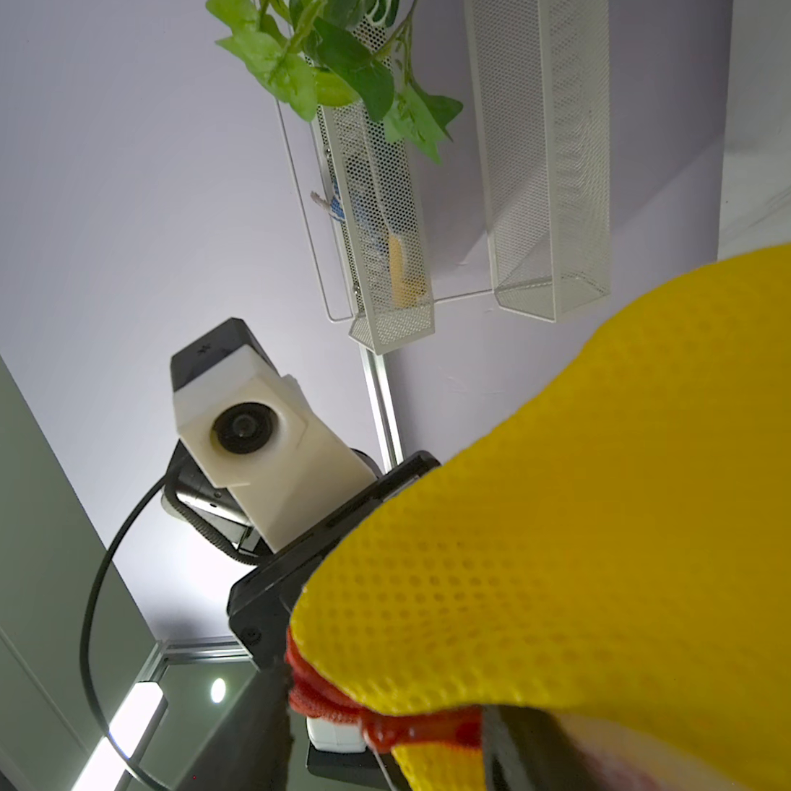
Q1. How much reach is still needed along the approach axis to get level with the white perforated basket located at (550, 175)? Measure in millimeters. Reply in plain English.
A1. The approach depth from the fingertips to the white perforated basket located at (550, 175) is about 372 millimeters.

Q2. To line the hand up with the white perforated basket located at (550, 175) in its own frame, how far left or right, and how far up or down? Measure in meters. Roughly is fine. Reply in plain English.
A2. The in-plane displacement from the gripper axis to the white perforated basket located at (550, 175) amounts to 0.13 meters right and 0.08 meters up.

